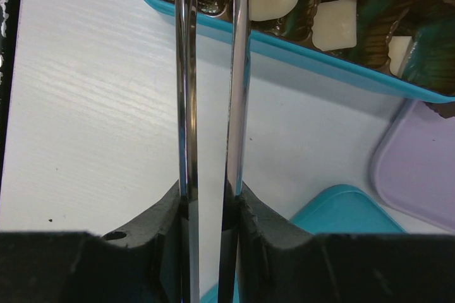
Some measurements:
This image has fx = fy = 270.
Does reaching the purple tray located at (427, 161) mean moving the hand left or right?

Should be right.

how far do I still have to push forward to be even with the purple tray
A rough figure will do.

41 millimetres from the fingertips.

